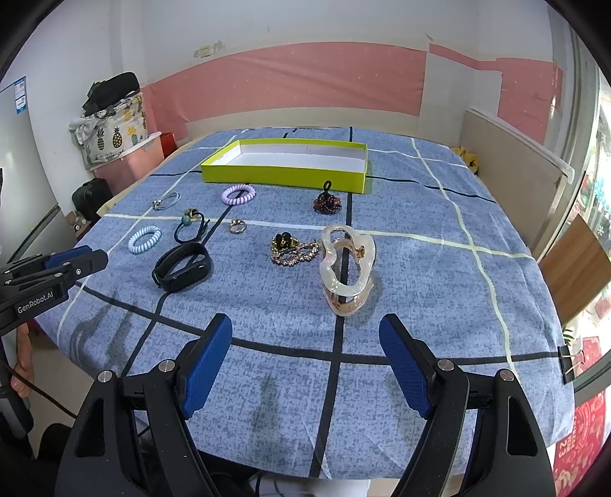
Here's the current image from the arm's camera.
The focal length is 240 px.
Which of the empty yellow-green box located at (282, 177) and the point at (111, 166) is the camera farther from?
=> point at (111, 166)
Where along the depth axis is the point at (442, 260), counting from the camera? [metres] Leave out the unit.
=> 0.231
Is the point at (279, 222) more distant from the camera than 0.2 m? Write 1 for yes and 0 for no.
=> 1
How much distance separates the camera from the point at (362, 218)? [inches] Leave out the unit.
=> 11.3
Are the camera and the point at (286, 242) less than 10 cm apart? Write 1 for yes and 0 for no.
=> 0
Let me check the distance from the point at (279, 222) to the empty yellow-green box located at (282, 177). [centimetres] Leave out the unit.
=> 9.8
